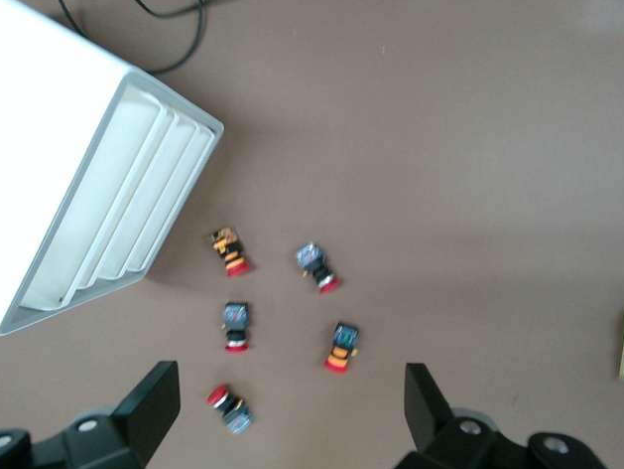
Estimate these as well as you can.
**Is the spot at pixel [474, 73] out past 100 cm from the camera?**
No

**Is the spot at pixel [411, 385] out past 20 cm from the camera?**
No

**Is the spot at pixel [56, 352] out past 50 cm from the camera?**
Yes

**Is the spot at pixel [89, 323] out past 100 cm from the camera?**
No

**Is the spot at pixel [528, 141] out past 80 cm from the camera?**
No

**Is the spot at pixel [226, 423] out past 40 cm from the camera?**
Yes

